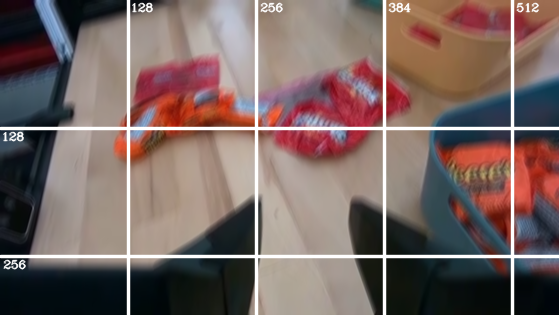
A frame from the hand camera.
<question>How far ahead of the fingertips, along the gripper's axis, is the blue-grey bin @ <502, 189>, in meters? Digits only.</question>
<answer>0.069</answer>
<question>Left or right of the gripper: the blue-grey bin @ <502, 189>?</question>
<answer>right</answer>
